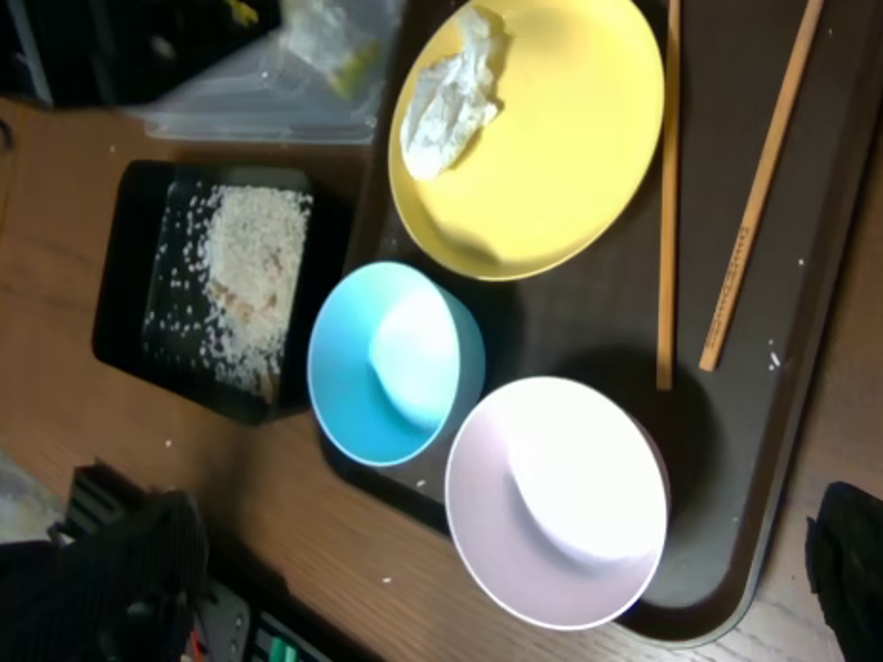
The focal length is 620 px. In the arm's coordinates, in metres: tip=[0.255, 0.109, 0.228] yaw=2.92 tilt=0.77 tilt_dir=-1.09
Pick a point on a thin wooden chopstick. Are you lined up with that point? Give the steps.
Thin wooden chopstick: pixel (788, 94)
Where the gripper would land, going straight down: (758, 446)
Gap right in the picture ≈ 0.023 m
Gap up in the picture ≈ 0.167 m
Picture right, in the arm's axes = (cos(yaw), sin(yaw)) = (cos(2.92), sin(2.92)) = (-0.976, 0.220)
Picture up, in the arm's axes = (-sin(yaw), cos(yaw)) = (-0.220, -0.976)
Move = gap right × picture right + gap up × picture up = 0.023 × (-0.976, 0.220) + 0.167 × (-0.220, -0.976) = (-0.059, -0.158) m
Goal = tip + move = (0.255, 0.109) + (-0.059, -0.158) = (0.196, -0.049) m
Length of the move = √((-0.059)² + (-0.158)²) = 0.169 m
Lined up (within 0.02 m)? 0.169 ≥ 0.02, so no
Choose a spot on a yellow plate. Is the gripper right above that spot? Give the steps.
Yellow plate: pixel (533, 193)
Where the gripper would land, going straight down: (758, 446)
Gap right in the picture ≈ -0.117 m
Gap up in the picture ≈ 0.143 m
Picture right, in the arm's axes = (cos(yaw), sin(yaw)) = (cos(2.92), sin(2.92)) = (-0.976, 0.220)
Picture up, in the arm's axes = (-sin(yaw), cos(yaw)) = (-0.220, -0.976)
Move = gap right × picture right + gap up × picture up = -0.117 × (-0.976, 0.220) + 0.143 × (-0.220, -0.976) = (0.083, -0.165) m
Goal = tip + move = (0.255, 0.109) + (0.083, -0.165) = (0.338, -0.056) m
Length of the move = √(0.083² + (-0.165)²) = 0.185 m
Lined up (within 0.02 m)? 0.185 ≥ 0.02, so no
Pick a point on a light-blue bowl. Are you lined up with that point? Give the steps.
Light-blue bowl: pixel (398, 350)
Where the gripper would land, going straight down: (758, 446)
Gap right in the picture ≈ -0.221 m
Gap up in the picture ≈ 0.053 m
Picture right, in the arm's axes = (cos(yaw), sin(yaw)) = (cos(2.92), sin(2.92)) = (-0.976, 0.220)
Picture up, in the arm's axes = (-sin(yaw), cos(yaw)) = (-0.220, -0.976)
Move = gap right × picture right + gap up × picture up = -0.221 × (-0.976, 0.220) + 0.053 × (-0.220, -0.976) = (0.204, -0.100) m
Goal = tip + move = (0.255, 0.109) + (0.204, -0.100) = (0.459, 0.009) m
Length of the move = √(0.204² + (-0.100)²) = 0.227 m
Lined up (within 0.02 m)? 0.227 ≥ 0.02, so no
